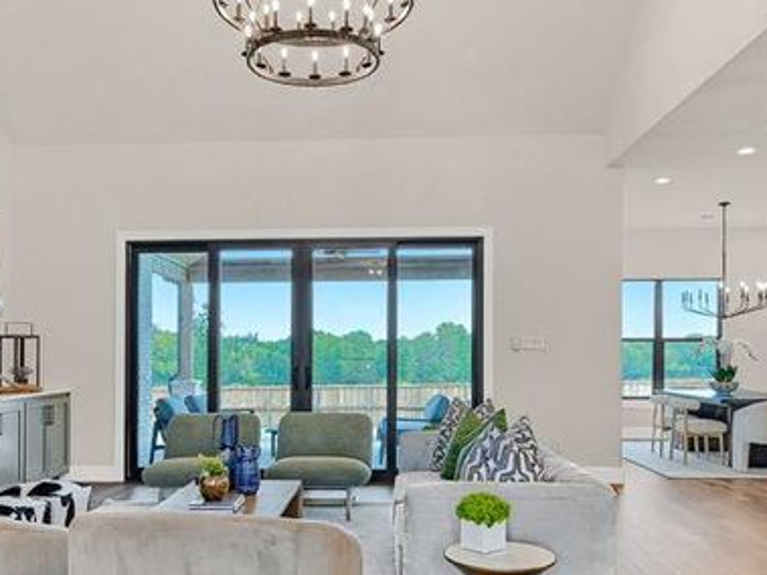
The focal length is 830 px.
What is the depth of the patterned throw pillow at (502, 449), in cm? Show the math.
Opposite edges: (458, 467), (546, 467)
Actual size ≈ 36.8 cm
Apparent size = 546 - 458 = 88 px
Depth = focal length × actual size / apparent size = 830 × 36.8 / 88 = 347.1 cm
